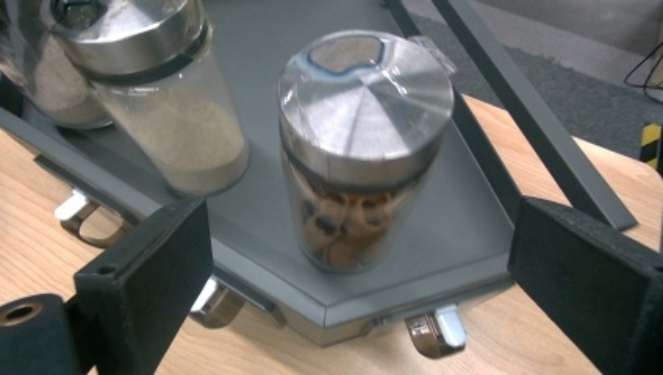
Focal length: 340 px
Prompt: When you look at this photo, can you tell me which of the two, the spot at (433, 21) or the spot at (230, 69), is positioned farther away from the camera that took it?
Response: Looks like the spot at (433, 21).

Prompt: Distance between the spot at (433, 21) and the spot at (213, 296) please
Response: ~160.2 cm

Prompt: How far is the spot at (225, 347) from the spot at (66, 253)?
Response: They're about 18.0 cm apart.

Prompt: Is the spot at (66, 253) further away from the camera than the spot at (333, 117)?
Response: yes

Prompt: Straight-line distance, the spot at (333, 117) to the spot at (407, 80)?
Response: It comes to 3.1 cm.

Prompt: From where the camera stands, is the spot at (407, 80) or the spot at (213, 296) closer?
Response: The spot at (407, 80), I think.

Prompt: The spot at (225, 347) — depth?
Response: I'd say 27.9 cm.

